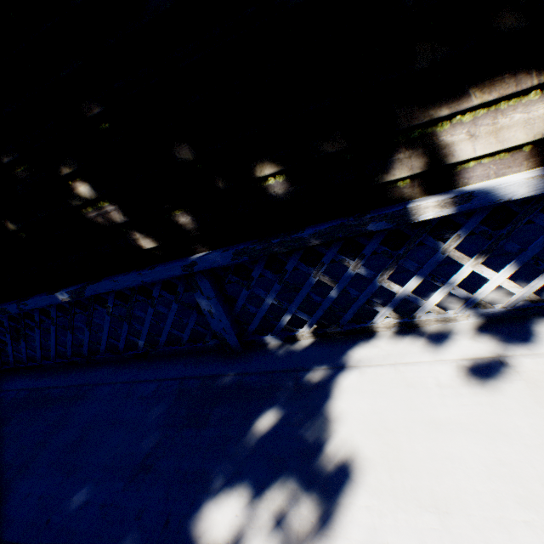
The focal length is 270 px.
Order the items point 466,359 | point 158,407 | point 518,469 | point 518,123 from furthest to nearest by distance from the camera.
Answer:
point 158,407, point 466,359, point 518,123, point 518,469

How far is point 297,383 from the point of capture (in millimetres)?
2098

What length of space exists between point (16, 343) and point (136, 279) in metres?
2.78

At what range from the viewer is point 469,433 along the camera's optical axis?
144 centimetres

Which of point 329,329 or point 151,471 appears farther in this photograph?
point 329,329

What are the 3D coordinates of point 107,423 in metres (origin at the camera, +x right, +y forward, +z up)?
(-1.45, 2.40, -1.34)

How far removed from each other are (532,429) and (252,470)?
59.3 inches

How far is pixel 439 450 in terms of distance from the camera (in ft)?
4.66

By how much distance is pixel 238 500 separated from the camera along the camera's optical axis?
1.53 meters

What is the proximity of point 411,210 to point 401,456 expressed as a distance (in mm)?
1360

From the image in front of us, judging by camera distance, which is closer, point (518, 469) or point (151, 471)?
point (518, 469)

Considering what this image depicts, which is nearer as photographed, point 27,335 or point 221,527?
point 221,527

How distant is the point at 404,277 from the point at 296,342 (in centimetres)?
133

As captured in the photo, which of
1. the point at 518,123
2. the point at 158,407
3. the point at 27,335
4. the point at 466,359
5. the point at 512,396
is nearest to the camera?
the point at 518,123

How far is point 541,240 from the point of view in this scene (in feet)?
5.60

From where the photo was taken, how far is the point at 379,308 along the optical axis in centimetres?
221

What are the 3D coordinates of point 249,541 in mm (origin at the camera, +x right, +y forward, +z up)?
(-112, 1353, -1338)

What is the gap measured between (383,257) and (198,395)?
8.40ft

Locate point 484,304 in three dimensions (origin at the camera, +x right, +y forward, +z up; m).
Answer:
(1.57, 2.01, -0.24)

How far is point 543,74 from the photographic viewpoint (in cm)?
129

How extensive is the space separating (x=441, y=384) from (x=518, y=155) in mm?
1381

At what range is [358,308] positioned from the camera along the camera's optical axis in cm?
223

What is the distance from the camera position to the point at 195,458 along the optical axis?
1.83 meters
